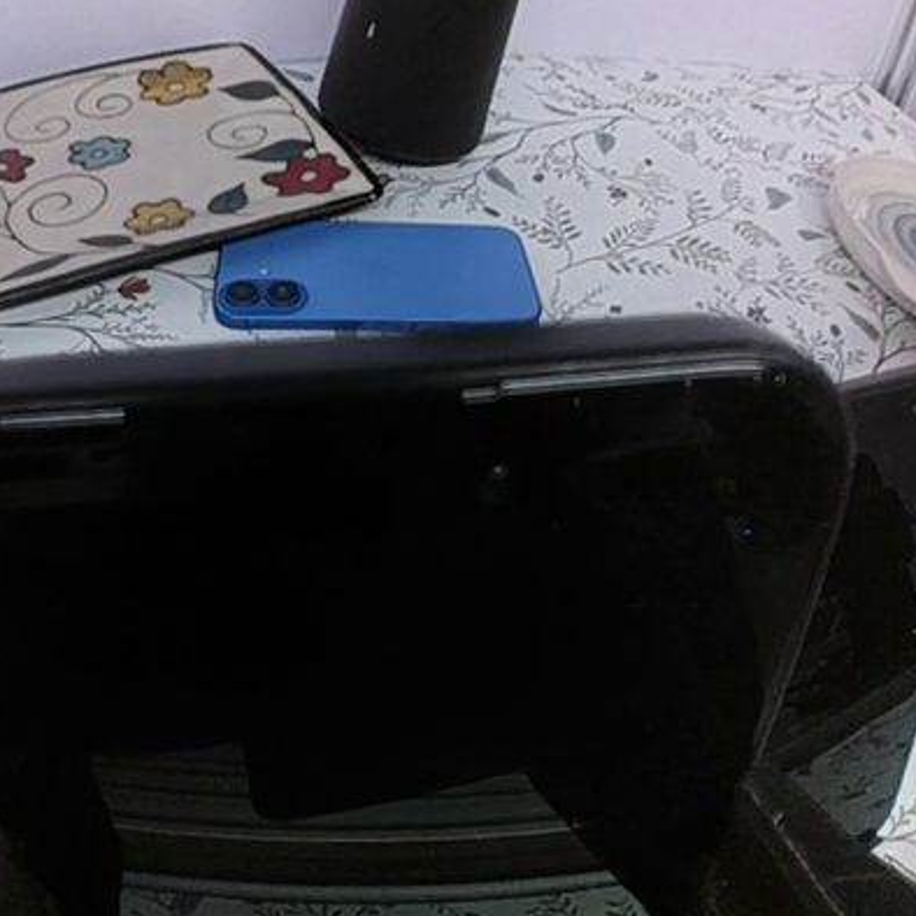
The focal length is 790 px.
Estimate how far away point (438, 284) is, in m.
0.360
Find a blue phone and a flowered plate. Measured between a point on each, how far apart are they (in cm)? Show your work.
Blue phone: at (324, 273), depth ≈ 35.8 cm
Flowered plate: at (91, 173), depth ≈ 40.0 cm
Offset across the image ≈ 14.5 cm
Depth offset = 40.0 − 35.8 = 4.2 cm
Distance = √(offset across the image² + depth offset²) = √(14.5² + 4.2²) = 15.1 cm
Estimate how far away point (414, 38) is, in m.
0.381
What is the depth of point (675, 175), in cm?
46.7
